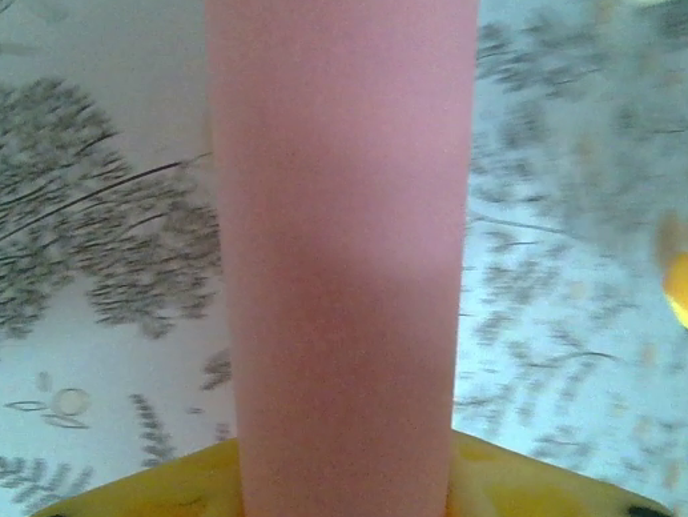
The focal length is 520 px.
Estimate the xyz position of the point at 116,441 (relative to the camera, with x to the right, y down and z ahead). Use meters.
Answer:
(-0.061, 0.049, 0.137)

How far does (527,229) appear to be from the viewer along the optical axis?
22.7cm

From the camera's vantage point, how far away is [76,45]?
122mm

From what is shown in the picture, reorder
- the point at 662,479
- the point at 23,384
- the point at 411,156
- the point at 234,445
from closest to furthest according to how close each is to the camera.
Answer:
the point at 411,156 < the point at 234,445 < the point at 23,384 < the point at 662,479

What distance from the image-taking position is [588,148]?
0.248 m

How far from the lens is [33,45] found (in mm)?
117

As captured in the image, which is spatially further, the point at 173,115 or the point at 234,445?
the point at 173,115

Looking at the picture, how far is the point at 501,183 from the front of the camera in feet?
0.701

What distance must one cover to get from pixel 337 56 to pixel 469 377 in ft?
0.631

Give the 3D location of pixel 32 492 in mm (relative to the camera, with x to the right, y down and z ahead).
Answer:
(-78, 58, 126)

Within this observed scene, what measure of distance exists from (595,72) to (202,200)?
0.652 feet

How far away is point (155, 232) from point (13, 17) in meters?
0.057

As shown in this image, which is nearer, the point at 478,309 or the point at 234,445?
the point at 234,445

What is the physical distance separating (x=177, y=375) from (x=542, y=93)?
18.4 centimetres

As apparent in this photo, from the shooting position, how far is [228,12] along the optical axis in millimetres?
46

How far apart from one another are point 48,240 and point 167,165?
34 mm

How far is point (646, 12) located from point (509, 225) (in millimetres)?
145

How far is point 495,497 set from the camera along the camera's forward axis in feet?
0.225

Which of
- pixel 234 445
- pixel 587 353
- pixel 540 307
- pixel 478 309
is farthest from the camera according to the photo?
pixel 587 353

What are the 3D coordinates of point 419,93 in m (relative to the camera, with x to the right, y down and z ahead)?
(0.007, -0.015, 0.047)

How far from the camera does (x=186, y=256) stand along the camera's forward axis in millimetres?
143

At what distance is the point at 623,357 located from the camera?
290 millimetres
